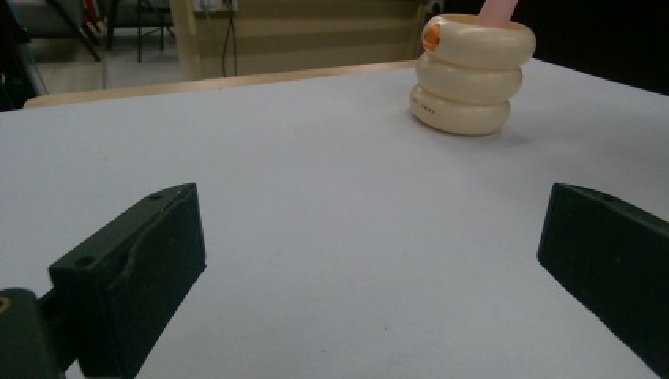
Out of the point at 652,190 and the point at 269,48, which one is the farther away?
Measured from the camera, the farther of the point at 652,190 and the point at 269,48 is the point at 269,48.
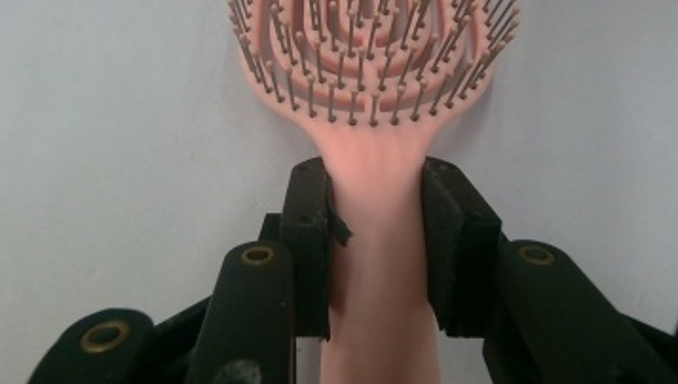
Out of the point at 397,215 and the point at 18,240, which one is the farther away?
Measured from the camera, the farther of the point at 397,215 and the point at 18,240 is the point at 18,240.
